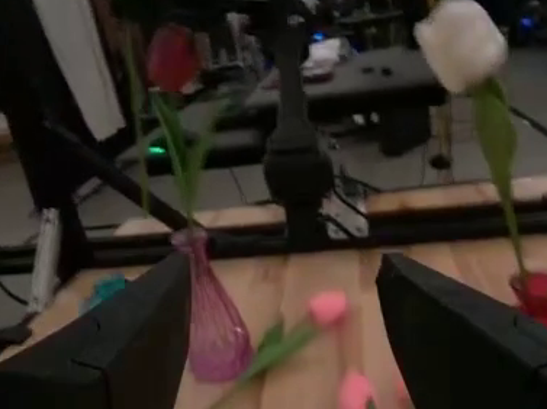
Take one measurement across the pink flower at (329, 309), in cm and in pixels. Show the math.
Real size ≈ 4.0 cm
Endpoints: (309, 312), (347, 307)
Apparent size = √((347 − 309)² + (312 − 307)²) = 38 px
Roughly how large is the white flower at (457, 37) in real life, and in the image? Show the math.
Real size ≈ 4.4 cm
Endpoints: (436, 6), (485, 79)
Apparent size = √((485 − 436)² + (79 − 6)²) = 88 px
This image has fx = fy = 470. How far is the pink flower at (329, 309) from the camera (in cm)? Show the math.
Depth = focal length × real size / apparent size = 470 × 4.0 / 38 = 49.5 cm
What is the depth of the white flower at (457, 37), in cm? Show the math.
Depth = focal length × real size / apparent size = 470 × 4.4 / 88 = 23.5 cm
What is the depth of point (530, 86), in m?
4.323
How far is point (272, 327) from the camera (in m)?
0.513
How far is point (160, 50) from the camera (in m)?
0.353
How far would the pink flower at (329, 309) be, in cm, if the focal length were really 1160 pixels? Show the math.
Depth = focal length × real size / apparent size = 1160 × 4.0 / 38 = 122.1 cm
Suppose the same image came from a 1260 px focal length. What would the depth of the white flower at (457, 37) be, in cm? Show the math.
Depth = focal length × real size / apparent size = 1260 × 4.4 / 88 = 63.0 cm
